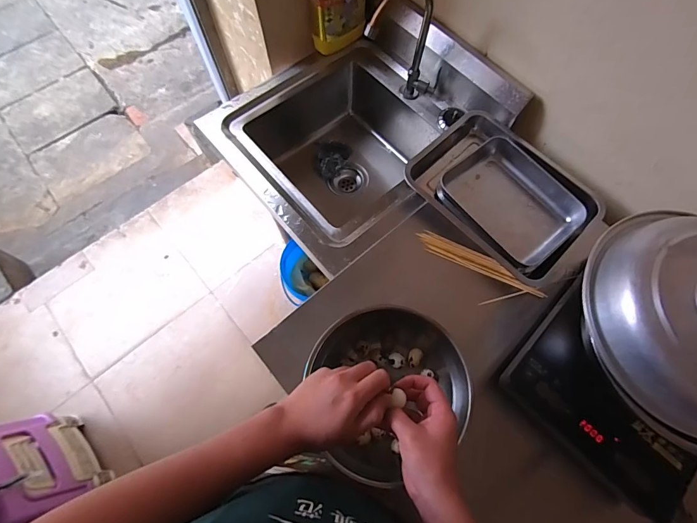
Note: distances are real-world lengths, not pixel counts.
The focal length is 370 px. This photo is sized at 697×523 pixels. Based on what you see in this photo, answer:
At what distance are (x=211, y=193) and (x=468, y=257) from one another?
4.582ft

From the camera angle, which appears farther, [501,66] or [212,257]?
[212,257]

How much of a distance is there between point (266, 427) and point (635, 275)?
0.497m

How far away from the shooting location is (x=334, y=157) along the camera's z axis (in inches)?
39.62

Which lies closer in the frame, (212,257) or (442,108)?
(442,108)

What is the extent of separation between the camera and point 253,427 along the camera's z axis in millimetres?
415

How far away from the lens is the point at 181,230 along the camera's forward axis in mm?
1702

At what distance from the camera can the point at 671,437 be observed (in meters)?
0.469

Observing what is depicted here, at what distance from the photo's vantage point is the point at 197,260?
1.654 meters

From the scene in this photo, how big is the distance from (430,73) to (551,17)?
317mm

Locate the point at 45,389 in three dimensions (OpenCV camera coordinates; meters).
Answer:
(-1.112, 0.470, 1.452)

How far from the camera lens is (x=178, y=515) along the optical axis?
344mm

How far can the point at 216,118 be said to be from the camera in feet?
2.880

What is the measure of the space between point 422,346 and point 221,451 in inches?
14.80

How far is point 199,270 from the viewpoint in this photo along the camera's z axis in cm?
161.2

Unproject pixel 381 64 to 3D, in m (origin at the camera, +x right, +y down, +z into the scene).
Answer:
(0.087, -0.514, 0.936)

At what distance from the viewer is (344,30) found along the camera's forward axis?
34.54 inches

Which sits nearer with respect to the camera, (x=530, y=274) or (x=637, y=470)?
(x=637, y=470)

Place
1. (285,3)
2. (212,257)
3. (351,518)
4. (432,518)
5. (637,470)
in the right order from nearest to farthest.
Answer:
(351,518) → (432,518) → (637,470) → (285,3) → (212,257)

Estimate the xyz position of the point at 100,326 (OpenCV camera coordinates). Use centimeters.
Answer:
(-98.6, 25.7, 155.1)

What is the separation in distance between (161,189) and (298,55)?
145.1 cm

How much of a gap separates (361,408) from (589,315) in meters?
0.339

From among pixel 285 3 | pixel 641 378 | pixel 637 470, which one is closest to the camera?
pixel 641 378
